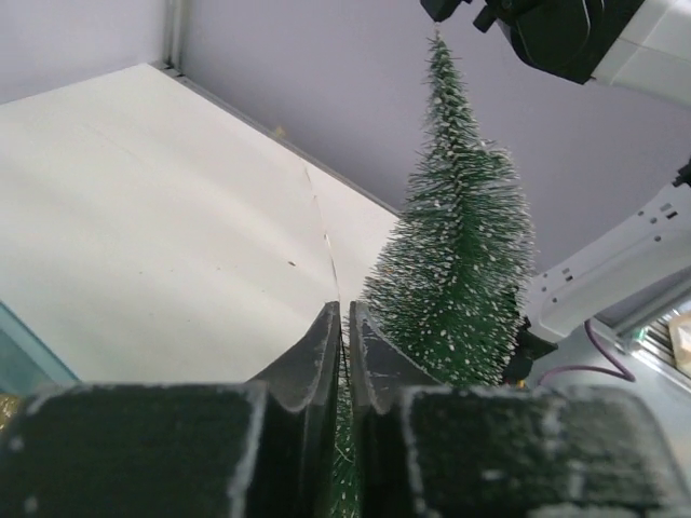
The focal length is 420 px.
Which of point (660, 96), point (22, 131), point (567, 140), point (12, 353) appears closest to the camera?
point (660, 96)

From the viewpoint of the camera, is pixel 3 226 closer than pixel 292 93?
Yes

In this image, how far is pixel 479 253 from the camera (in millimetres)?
217

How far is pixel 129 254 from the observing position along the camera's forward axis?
0.514m

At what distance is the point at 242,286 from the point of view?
0.546m

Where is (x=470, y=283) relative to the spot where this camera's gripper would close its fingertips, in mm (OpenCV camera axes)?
(65, -7, 71)

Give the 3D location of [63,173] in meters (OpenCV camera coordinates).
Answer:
(-0.381, -0.119, 0.557)

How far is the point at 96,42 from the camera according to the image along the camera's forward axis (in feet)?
2.276

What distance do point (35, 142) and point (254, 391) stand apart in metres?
0.704

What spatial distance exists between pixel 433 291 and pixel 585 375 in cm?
59.0

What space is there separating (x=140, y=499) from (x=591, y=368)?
79.5cm

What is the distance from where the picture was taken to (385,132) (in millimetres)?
772

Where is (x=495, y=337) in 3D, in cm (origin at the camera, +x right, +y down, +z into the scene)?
(7.8, 4.0, 22.5)

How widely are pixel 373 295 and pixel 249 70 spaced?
72.7 cm

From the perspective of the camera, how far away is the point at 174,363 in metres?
0.449

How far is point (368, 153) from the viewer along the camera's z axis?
0.810 m

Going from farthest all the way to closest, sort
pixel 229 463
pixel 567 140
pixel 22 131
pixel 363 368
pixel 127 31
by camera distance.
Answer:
pixel 127 31 > pixel 567 140 > pixel 22 131 > pixel 363 368 > pixel 229 463

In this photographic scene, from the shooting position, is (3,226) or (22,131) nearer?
(3,226)

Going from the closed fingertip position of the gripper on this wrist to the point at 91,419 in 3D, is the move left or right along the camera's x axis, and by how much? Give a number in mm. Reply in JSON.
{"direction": "left", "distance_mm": 18}

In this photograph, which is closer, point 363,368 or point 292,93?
point 363,368

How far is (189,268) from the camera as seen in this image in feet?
1.752

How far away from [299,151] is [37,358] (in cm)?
58.8

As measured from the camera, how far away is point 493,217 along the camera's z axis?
21.6 cm

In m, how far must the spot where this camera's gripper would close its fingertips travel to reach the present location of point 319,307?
0.425

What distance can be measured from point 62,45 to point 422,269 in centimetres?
72.2

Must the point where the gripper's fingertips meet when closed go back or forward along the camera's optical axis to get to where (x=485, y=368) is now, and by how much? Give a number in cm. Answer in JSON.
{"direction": "forward", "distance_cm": 7.5}

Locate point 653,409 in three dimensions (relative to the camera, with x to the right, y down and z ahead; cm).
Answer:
(49.9, 24.2, 68.4)
